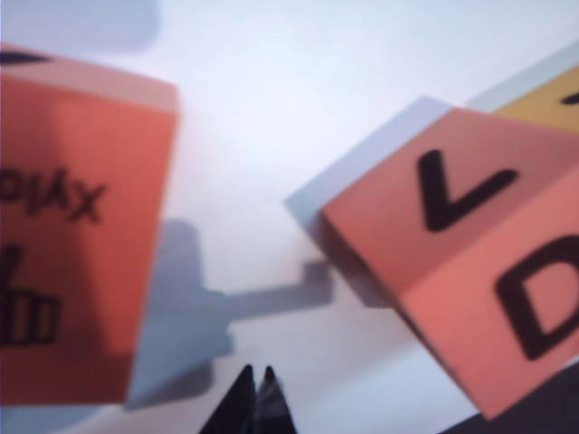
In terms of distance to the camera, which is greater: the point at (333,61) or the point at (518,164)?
point at (333,61)
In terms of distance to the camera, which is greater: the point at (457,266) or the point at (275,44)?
point at (275,44)
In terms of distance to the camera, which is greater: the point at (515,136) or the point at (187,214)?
point at (187,214)
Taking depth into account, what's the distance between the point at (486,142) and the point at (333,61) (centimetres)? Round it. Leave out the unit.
4
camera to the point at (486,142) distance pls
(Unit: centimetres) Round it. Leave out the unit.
10
